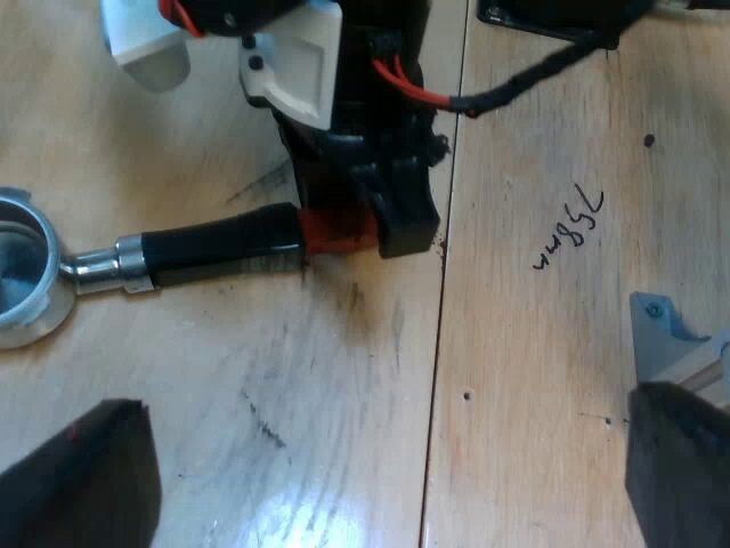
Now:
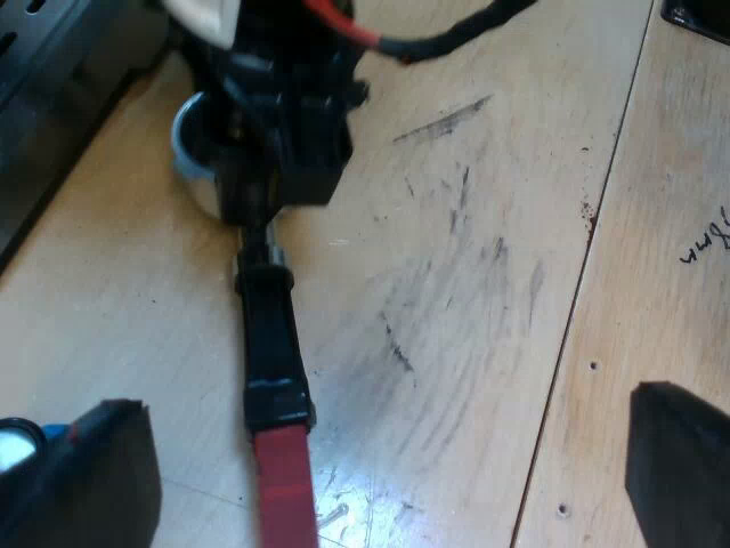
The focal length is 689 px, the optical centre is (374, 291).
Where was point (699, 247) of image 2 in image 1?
[550, 250]
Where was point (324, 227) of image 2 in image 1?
[166, 313]
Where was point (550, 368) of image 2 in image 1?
[425, 408]
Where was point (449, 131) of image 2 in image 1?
[284, 181]
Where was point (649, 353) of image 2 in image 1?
[518, 370]
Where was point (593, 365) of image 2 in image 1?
[466, 396]
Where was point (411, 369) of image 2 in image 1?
[283, 445]
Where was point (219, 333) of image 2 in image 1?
hidden
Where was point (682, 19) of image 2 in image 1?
[498, 18]
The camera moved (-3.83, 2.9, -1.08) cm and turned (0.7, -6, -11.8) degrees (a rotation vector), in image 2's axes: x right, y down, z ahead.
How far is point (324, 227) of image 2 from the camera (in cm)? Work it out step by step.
Same point in image 1: (166, 313)
Lens distortion: small
Corrected for the turn = (166, 313) rotated by (-0.7, 6, 11.8) degrees = (241, 286)
Parallax in x = 241 - 324 = -83 px
Pixels from centre = 241 - 374 = -133 px
Depth = (focal length * move right - pixels from centre * move ahead) / parallax = (689 * (-3.83) - (-133) * (-1.08)) / (-83) = (-2638.87 - 143.64) / (-83) = -2782.51 / (-83) = 33.5 cm
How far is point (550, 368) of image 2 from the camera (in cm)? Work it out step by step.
Same point in image 1: (425, 408)
Lens distortion: small
Corrected for the turn = (425, 408) rotated by (-0.7, 6, 11.8) degrees = (472, 434)
Parallax in x = 472 - 550 = -78 px
Pixels from centre = 472 - 374 = 98 px
Depth = (focal length * move right - pixels from centre * move ahead) / parallax = (689 * (-3.83) - 98 * (-1.08)) / (-78) = (-2638.87 - (-105.84)) / (-78) = -2533.03 / (-78) = 32.5 cm
